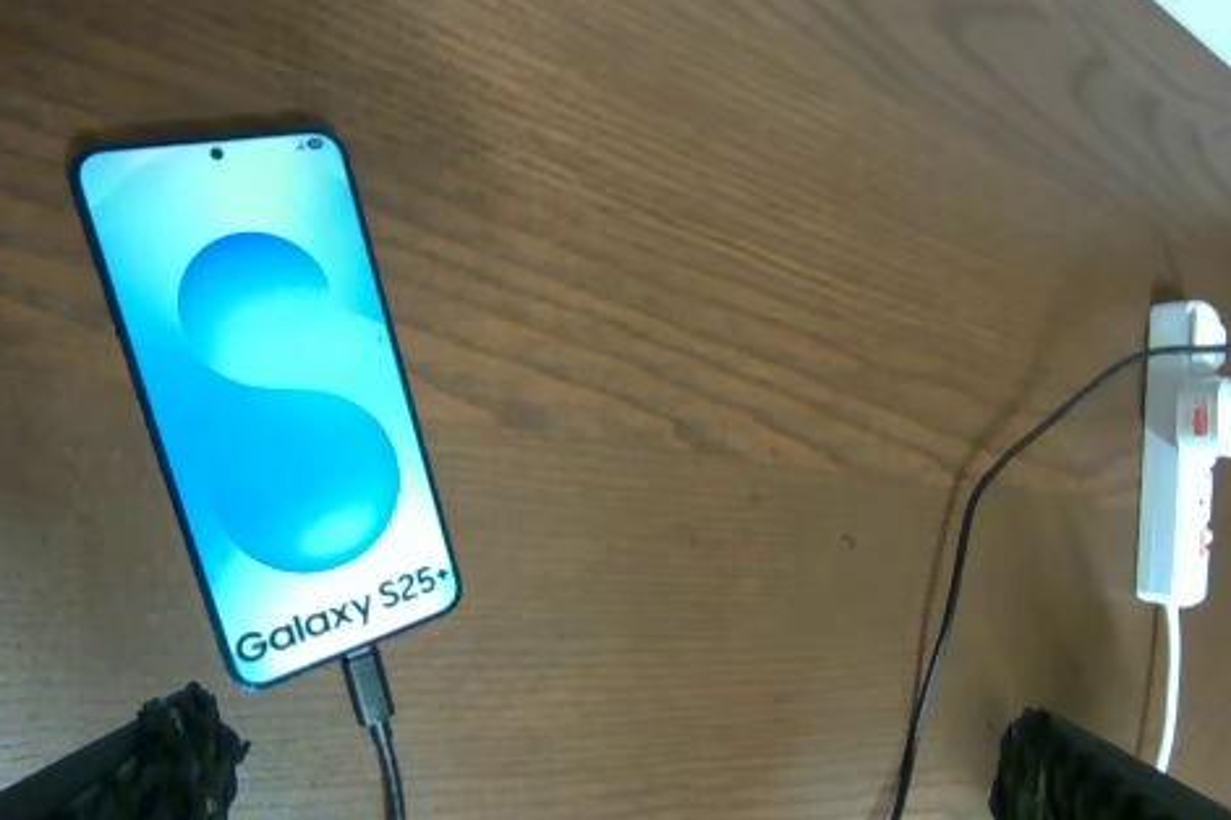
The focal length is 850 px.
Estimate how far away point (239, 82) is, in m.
0.25
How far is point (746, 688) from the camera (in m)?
0.37
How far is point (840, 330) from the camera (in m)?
0.40
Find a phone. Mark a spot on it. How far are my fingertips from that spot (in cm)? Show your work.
Where the fingertips would meet: pixel (605, 758), depth ≈ 9.5 cm
Phone: pixel (226, 231), depth ≈ 23.9 cm
Forward = object depth - fingertip depth = 23.9 - 9.5 = 14.4 cm
Right of the fingertips ≈ -10.8 cm
Down from the fingertips ≈ -9.8 cm
Distance = √(forward² + right² + down²) = √(14.4² + (-10.8)² + (-9.8)²) = 20.5 cm
